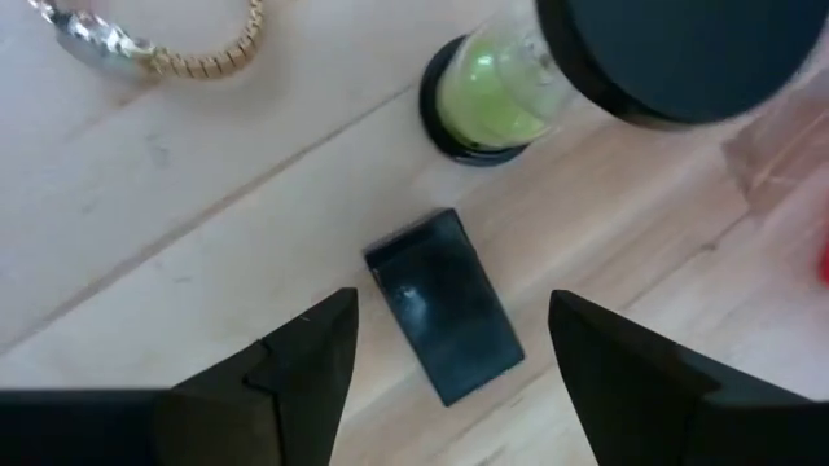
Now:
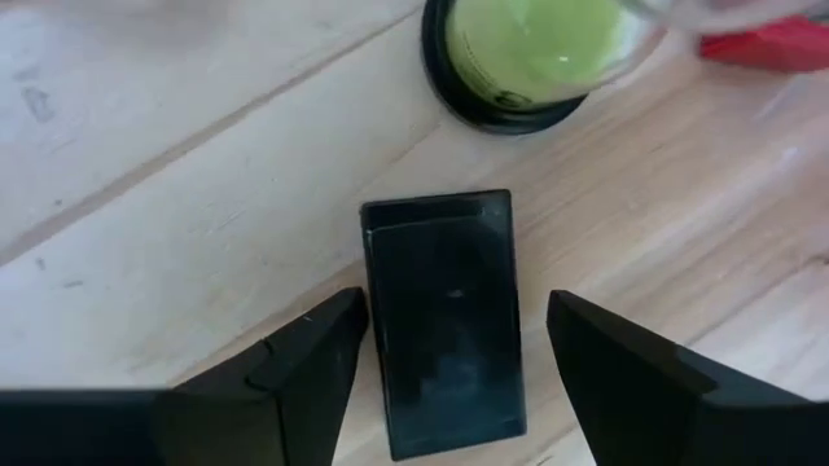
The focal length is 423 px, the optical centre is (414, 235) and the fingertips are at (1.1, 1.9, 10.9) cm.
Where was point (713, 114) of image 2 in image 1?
[622, 148]
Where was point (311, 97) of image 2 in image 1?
[345, 144]
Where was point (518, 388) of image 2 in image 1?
[513, 333]
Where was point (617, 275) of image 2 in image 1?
[561, 264]
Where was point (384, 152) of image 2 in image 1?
[397, 179]
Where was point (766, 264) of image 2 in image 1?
[670, 251]
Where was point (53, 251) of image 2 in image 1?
[168, 258]
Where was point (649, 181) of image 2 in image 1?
[582, 195]
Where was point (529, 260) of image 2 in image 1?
[500, 254]
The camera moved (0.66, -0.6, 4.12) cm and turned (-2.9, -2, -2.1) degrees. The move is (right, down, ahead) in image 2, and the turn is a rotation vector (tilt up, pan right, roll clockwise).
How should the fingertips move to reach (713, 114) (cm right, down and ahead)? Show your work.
In image 1: (622, 148)
Lens distortion: small
With the camera's turn undone = (622, 148) rotated by (2.9, 2, 2.1) degrees = (647, 132)
Parallax in x = 647 - 713 = -66 px
Pixels from centre = 647 - 414 = 233 px
Depth = (focal length * move right - pixels from centre * move ahead) / parallax = (423 * 0.66 - 233 * 4.12) / (-66) = (279.18 - 959.96) / (-66) = -680.78 / (-66) = 10.3 cm
Right of the camera = (x - centre x) * depth / focal length = (713 - 414) * 10.3 / 423 = 7.3 cm
Down from the camera = (y - centre y) * depth / focal length = (114 - 235) * 10.3 / 423 = -2.9 cm
Offset = (right, down, depth) - fingertips = (7.3, -2.9, 10.3) - (1.1, 1.9, 10.9) = (6.2, -4.8, -0.6) cm
If I closed now, would that point be between the fingertips? no
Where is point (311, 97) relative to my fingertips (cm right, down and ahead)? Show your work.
In image 1: (345, 144)
Lens distortion: small
With the camera's turn undone = (345, 144) rotated by (2.9, 2, 2.1) degrees = (363, 120)
Parallax in x = 363 - 311 = 52 px
Pixels from centre = 363 - 414 = -51 px
Depth = (focal length * move right - pixels from centre * move ahead) / parallax = (423 * 0.66 - (-51) * 4.12) / 52 = (279.18 - (-210.12)) / 52 = 489.3 / 52 = 9.4 cm
Right of the camera = (x - centre x) * depth / focal length = (311 - 414) * 9.4 / 423 = -2.3 cm
Down from the camera = (y - centre y) * depth / focal length = (97 - 235) * 9.4 / 423 = -3.1 cm
Offset = (right, down, depth) - fingertips = (-2.3, -3.1, 9.4) - (1.1, 1.9, 10.9) = (-3.4, -5.0, -1.5) cm
If I closed now, would that point be between the fingertips? no
